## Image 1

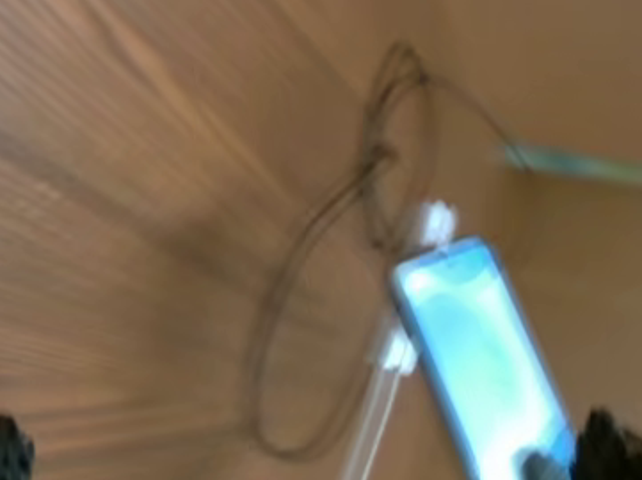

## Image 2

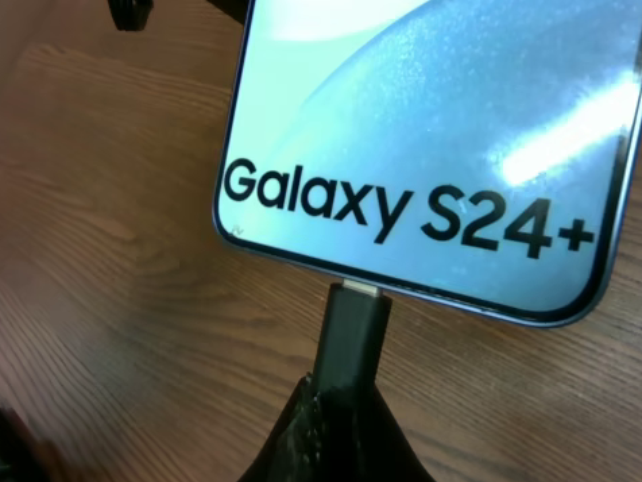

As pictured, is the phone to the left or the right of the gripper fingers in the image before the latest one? right
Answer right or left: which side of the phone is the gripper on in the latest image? left
